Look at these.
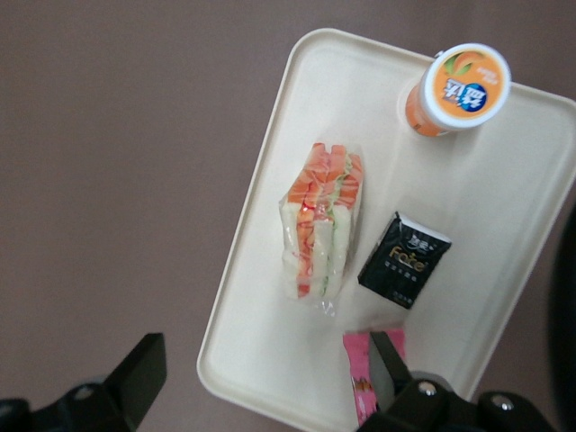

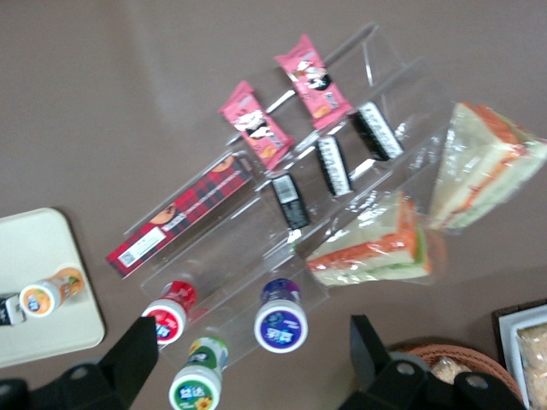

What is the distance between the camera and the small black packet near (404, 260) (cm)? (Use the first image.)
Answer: 30.1 centimeters
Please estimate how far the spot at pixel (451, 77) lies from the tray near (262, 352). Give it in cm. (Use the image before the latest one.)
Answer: 30.4 centimeters
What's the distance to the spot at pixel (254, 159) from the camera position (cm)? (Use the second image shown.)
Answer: 53.8 centimeters
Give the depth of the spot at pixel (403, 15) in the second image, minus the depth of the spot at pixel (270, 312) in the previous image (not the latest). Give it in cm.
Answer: 15.0 centimeters
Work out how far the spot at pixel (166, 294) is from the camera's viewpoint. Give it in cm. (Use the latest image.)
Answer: 45.4 centimeters
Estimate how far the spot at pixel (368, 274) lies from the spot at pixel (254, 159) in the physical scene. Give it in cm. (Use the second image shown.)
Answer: 27.4 centimeters
